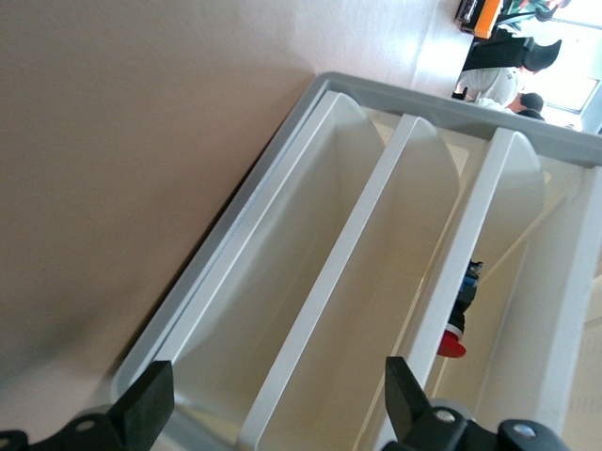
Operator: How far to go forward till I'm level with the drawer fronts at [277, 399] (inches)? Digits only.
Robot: 1.1
